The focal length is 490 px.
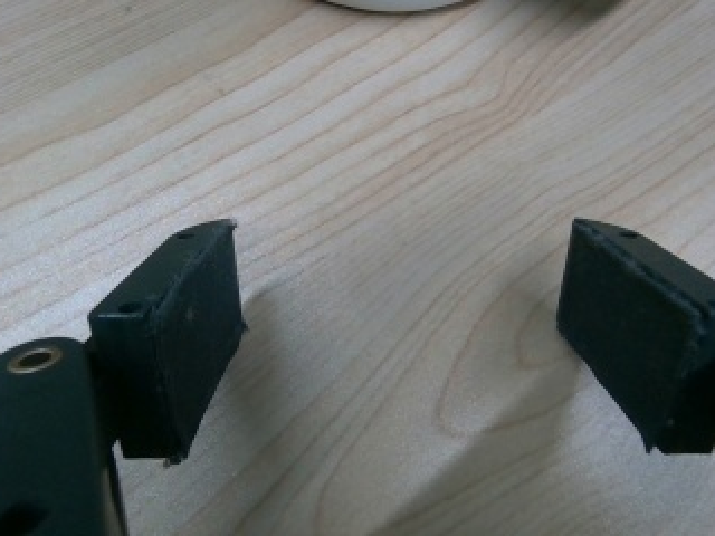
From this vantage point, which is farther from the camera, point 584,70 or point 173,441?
point 584,70

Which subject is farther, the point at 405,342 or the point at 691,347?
the point at 405,342

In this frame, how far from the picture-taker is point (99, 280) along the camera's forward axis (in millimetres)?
111

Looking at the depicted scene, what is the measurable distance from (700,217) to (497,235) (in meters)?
0.051

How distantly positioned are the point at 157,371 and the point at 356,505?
4.7 cm

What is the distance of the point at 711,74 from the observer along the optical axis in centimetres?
13.6

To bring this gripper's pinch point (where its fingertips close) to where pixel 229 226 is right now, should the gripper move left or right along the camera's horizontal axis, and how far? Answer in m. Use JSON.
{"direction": "left", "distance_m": 0.037}

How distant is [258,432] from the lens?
0.097 m

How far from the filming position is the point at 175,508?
0.091 metres

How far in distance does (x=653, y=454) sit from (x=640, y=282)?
0.047 m

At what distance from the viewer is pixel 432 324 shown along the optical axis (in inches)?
4.16

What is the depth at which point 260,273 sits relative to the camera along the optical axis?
0.366 feet

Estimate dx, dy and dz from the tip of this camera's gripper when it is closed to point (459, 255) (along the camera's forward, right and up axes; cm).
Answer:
(0.1, 1.1, 0.5)

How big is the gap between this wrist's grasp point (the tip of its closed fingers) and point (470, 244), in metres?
0.016

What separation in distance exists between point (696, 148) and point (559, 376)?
76 mm

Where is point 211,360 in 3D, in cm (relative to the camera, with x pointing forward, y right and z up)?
(8.2, -2.5, -1.6)

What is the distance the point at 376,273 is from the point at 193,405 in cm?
5.1

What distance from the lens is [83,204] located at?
12.0 centimetres

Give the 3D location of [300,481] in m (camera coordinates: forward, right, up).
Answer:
(0.093, -0.011, -0.041)

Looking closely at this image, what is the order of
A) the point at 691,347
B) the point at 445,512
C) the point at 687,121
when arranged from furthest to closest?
the point at 687,121
the point at 445,512
the point at 691,347

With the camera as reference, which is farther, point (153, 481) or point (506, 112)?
point (506, 112)

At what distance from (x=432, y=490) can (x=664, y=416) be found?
0.045 metres

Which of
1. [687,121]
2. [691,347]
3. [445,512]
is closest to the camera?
[691,347]

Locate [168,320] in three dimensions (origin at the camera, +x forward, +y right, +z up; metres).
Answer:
(0.068, -0.026, -0.007)

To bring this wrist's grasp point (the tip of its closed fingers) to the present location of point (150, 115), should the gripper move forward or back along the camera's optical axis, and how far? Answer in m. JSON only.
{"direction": "forward", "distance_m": 0.020}

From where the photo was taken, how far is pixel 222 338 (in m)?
0.086

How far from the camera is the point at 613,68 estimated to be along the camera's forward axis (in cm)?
13.7
